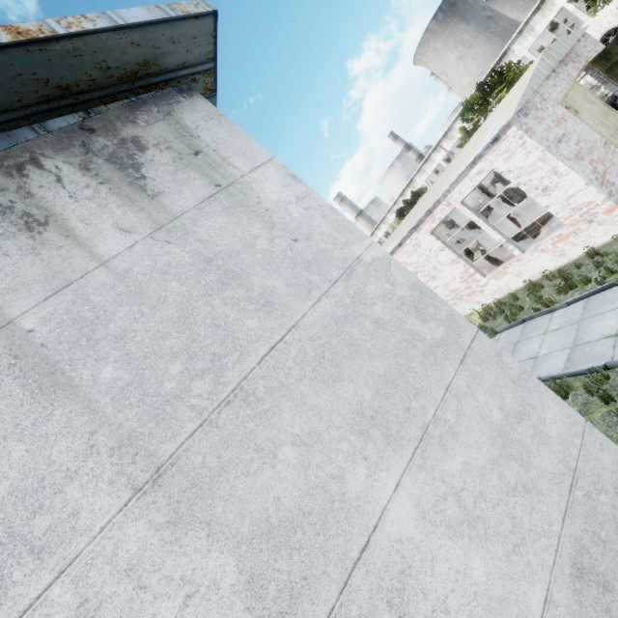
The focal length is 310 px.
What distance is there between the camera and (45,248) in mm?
2283

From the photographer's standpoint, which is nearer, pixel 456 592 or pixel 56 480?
pixel 56 480

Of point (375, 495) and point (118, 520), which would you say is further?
point (375, 495)

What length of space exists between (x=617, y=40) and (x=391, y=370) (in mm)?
18827

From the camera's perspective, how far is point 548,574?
7.63ft

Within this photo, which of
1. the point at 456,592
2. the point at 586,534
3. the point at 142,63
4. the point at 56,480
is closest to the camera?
the point at 56,480

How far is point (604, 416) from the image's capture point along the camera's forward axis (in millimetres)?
5848

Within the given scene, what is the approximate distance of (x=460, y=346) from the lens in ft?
9.66

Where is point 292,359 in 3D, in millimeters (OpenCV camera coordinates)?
(-134, 402, 2451)

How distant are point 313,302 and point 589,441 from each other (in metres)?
2.92

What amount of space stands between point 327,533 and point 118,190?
122 inches

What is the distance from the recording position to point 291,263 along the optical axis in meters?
2.80

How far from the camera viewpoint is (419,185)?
48.8 meters

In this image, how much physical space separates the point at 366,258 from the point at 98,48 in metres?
2.91

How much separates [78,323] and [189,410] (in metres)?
0.98

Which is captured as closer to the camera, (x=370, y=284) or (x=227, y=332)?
(x=227, y=332)

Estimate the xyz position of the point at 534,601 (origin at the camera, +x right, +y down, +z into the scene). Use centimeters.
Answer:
(162, 210, 222)

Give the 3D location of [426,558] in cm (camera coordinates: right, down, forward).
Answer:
(81, 173, 214)

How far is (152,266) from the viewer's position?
8.03 ft

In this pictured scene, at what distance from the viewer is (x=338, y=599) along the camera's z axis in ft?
6.31

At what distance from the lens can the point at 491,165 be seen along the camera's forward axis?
10.7m

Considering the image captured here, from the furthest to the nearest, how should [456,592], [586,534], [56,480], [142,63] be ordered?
[142,63]
[586,534]
[456,592]
[56,480]

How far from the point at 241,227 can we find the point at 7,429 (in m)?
2.11
